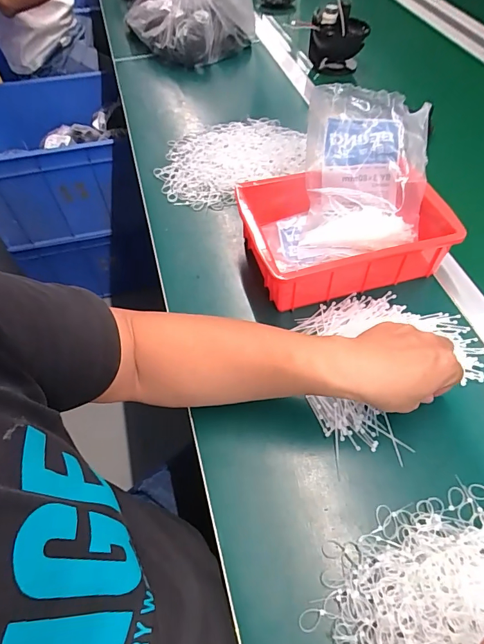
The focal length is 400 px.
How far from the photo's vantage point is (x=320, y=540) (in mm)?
345

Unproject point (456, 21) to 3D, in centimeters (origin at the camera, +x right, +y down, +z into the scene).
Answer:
(59.5, -83.0, 111.2)

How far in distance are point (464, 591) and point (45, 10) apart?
175.8cm

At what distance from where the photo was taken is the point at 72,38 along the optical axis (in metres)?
1.401

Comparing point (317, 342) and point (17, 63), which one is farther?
point (17, 63)

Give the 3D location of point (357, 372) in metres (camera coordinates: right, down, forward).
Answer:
(0.098, 0.043, 0.332)

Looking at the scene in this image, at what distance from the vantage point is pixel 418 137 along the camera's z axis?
1.691ft

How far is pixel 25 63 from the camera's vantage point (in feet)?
4.380

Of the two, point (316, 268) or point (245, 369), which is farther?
point (316, 268)

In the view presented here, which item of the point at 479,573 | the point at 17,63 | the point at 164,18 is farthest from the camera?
the point at 17,63

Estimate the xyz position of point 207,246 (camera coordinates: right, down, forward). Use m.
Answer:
(-0.049, -0.108, 0.578)

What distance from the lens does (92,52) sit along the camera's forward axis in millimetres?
1399

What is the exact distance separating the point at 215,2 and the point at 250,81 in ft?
0.542

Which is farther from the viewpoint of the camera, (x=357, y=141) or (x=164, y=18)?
(x=164, y=18)

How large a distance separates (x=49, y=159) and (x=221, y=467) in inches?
39.83

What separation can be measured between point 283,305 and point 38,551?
35.3 cm

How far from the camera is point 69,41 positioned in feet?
4.567

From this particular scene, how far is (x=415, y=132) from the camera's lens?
1.715 feet

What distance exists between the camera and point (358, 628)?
0.301 meters

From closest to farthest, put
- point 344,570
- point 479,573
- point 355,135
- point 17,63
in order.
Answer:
point 479,573
point 344,570
point 355,135
point 17,63

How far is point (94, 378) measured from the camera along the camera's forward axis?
0.319 m

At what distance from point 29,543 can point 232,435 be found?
0.774 feet

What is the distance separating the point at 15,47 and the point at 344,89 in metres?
1.370
